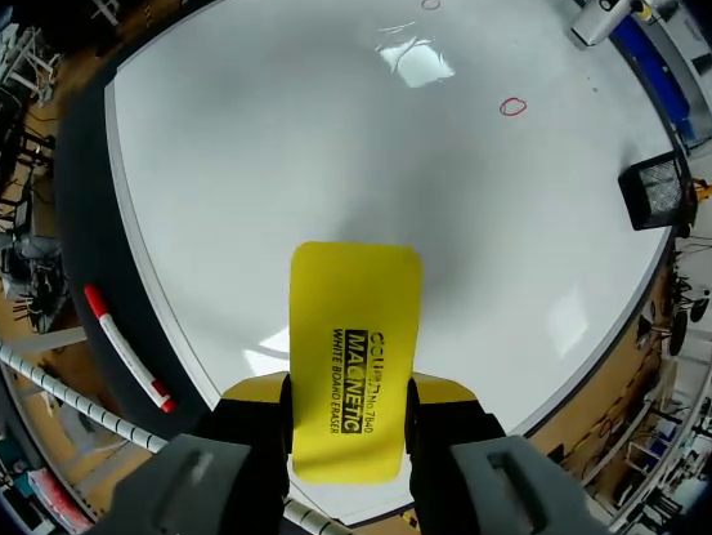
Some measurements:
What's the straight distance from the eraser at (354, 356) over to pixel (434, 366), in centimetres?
11.2
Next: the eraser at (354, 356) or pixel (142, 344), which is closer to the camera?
eraser at (354, 356)
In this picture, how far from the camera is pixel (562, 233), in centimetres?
18.9
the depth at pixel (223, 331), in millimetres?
176
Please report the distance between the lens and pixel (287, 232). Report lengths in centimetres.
17.9
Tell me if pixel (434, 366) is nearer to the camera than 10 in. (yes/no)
Yes
